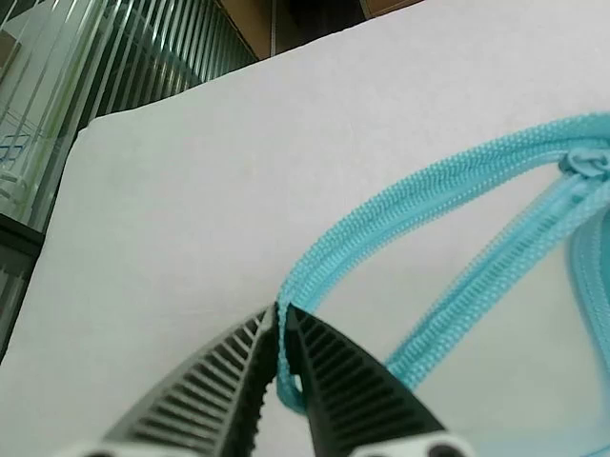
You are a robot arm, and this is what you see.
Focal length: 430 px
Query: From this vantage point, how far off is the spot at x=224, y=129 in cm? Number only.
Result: 37.3
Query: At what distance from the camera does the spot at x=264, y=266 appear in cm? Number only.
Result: 31.6
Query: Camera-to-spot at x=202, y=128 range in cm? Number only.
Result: 38.3
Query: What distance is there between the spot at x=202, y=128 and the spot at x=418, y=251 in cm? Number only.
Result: 22.2
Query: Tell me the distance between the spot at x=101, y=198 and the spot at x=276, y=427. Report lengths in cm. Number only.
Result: 26.6
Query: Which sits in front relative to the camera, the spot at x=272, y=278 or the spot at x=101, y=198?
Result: spot at x=272, y=278
